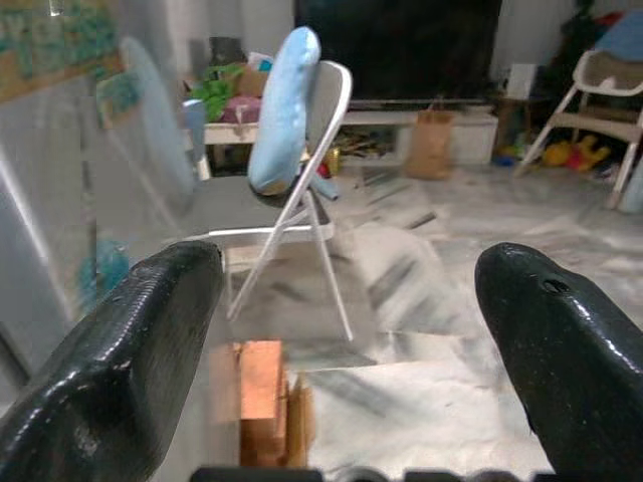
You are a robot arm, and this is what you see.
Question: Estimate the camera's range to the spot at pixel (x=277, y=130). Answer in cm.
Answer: 106.7 centimetres

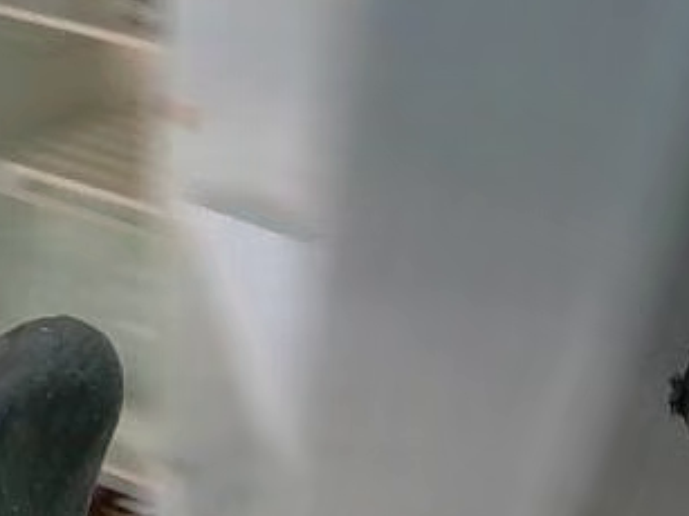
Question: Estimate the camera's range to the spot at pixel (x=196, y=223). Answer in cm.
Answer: 55.4 centimetres

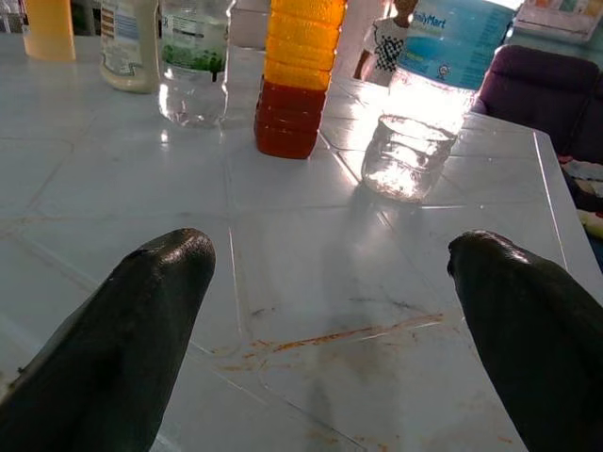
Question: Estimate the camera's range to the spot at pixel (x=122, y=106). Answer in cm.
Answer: 36.3 centimetres

